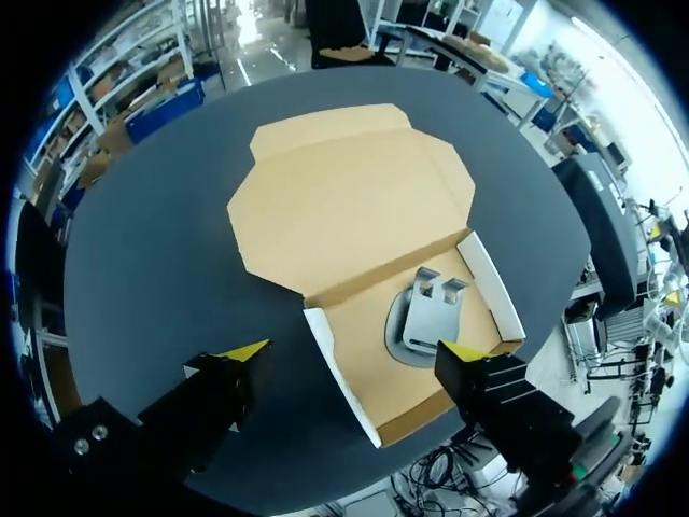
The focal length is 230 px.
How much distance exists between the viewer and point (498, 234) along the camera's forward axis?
0.284 meters

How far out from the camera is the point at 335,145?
211 mm

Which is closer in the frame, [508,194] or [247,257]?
[247,257]

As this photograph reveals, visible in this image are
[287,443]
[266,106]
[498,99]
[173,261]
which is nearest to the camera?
[287,443]

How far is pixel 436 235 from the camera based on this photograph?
8.75 inches

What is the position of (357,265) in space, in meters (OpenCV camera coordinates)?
(0.003, -0.001, 0.199)

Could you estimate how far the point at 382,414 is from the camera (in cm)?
19.5

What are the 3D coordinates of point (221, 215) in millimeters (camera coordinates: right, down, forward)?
(-163, -62, 240)

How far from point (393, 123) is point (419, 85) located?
33.9cm

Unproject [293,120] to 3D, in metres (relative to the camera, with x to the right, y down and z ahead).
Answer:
(-0.067, -0.160, 0.205)

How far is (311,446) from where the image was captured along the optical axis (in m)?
0.174

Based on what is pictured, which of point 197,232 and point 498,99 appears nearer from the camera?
point 197,232

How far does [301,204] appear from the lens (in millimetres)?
194

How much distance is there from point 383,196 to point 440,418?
0.249 meters

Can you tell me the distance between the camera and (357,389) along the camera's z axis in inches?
7.90

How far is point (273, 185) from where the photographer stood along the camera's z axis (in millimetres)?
190

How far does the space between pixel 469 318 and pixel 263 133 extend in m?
0.310

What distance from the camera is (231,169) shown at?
26.3cm

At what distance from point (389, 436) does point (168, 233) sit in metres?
0.348

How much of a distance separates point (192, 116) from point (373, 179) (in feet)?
1.404

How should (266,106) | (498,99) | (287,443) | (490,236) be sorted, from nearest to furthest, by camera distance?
(287,443), (490,236), (266,106), (498,99)

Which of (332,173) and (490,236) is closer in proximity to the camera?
(332,173)

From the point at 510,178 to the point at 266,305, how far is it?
0.458 metres
